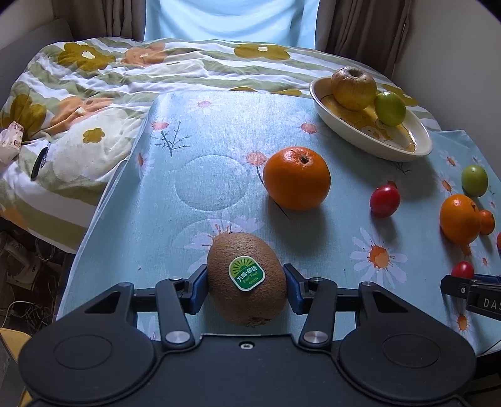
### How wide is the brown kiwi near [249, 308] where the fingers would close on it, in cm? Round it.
About 4 centimeters across.

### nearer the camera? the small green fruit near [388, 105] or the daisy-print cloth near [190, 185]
The nearer one is the daisy-print cloth.

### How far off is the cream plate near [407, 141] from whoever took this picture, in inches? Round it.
11 inches or so.

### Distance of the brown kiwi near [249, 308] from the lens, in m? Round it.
The brown kiwi near [249, 308] sits about 0.12 meters away.

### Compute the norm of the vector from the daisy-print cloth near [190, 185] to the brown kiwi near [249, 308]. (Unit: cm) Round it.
Straight line: 13 centimeters.

